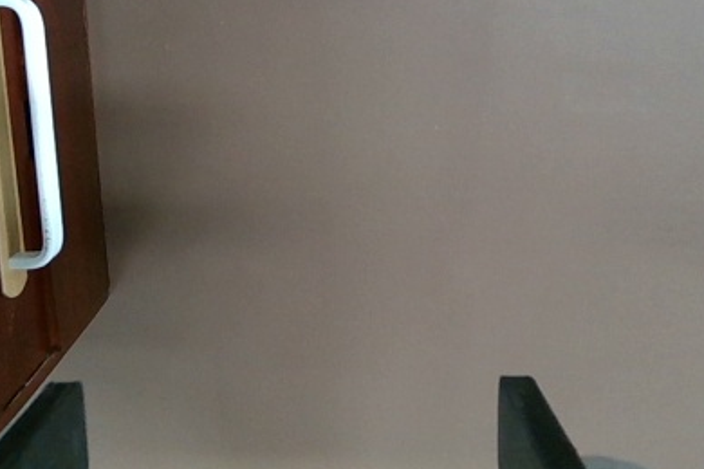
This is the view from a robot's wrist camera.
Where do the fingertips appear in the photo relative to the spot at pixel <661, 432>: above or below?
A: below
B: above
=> B
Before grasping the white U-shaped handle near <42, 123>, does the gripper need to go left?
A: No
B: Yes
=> B
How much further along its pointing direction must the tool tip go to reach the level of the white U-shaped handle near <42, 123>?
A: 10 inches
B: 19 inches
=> A
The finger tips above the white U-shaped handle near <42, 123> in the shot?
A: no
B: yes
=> A
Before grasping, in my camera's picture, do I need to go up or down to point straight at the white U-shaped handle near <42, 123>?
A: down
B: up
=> B
